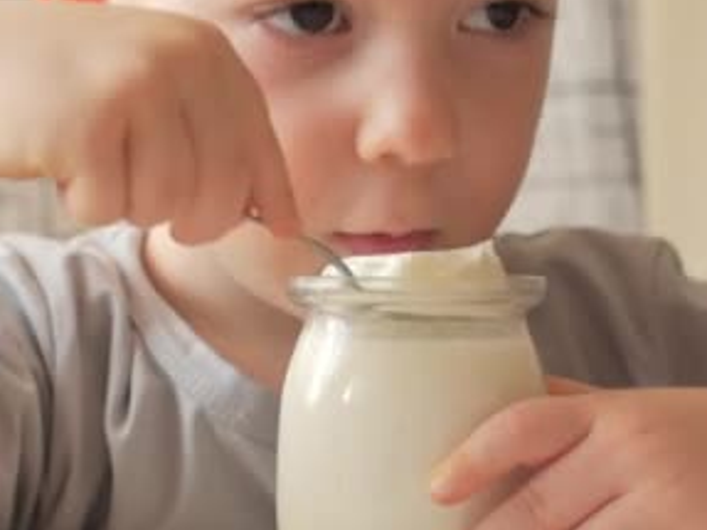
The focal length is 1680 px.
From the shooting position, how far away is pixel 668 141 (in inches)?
65.1

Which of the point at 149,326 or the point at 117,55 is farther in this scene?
the point at 149,326

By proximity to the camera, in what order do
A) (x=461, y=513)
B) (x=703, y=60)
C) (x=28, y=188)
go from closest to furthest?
(x=461, y=513) → (x=28, y=188) → (x=703, y=60)

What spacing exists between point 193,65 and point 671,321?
46 centimetres

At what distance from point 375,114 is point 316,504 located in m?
0.21

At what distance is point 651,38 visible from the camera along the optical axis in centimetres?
165

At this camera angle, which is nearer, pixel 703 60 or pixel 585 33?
pixel 585 33

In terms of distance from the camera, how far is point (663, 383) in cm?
96

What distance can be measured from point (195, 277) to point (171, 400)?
0.08 meters

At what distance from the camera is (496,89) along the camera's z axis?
80 centimetres

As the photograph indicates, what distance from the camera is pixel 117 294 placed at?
2.85ft

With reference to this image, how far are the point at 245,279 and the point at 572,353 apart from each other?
0.20 m

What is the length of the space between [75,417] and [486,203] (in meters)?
0.23

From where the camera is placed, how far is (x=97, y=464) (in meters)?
0.84

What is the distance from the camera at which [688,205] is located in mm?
1643

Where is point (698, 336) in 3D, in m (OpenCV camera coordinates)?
(0.20, 0.04, 0.96)

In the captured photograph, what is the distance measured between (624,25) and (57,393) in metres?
0.68

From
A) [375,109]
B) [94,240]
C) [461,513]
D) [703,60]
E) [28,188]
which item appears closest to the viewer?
[461,513]

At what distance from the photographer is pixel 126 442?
0.83 m

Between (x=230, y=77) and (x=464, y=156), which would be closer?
(x=230, y=77)

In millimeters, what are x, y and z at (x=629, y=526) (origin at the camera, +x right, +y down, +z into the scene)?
(96, 91, 583)

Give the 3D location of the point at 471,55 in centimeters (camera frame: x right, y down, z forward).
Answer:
(5, -10, 78)

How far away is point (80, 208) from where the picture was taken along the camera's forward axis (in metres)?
0.59
